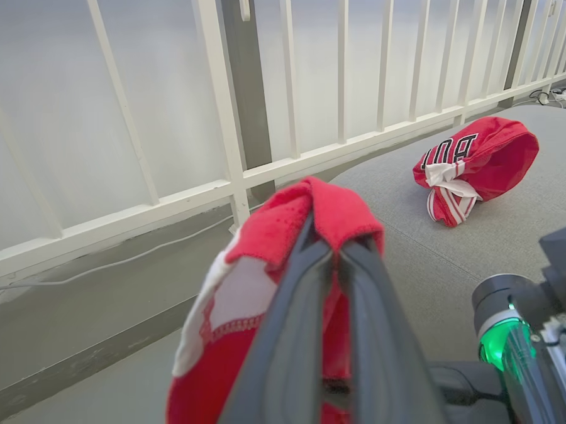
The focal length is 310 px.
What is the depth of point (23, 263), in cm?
58.2
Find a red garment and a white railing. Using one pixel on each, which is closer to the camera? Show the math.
Red garment: pixel (471, 168), depth ≈ 47.7 cm
White railing: pixel (563, 16), depth ≈ 184.6 cm
Comparison: 47.7 < 184.6
Answer: red garment
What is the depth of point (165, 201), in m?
0.740
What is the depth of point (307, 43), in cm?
107.3
